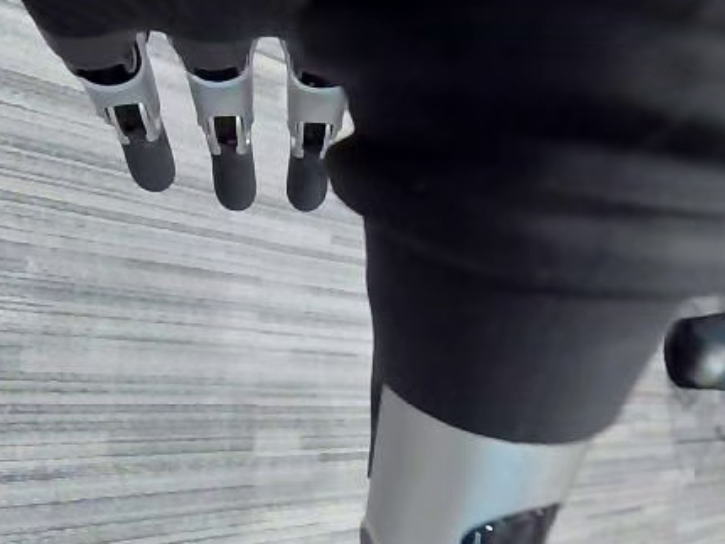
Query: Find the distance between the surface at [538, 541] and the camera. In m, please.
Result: about 0.088 metres
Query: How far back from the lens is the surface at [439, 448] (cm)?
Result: about 7.1 centimetres
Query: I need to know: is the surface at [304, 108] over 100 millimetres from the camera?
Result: yes
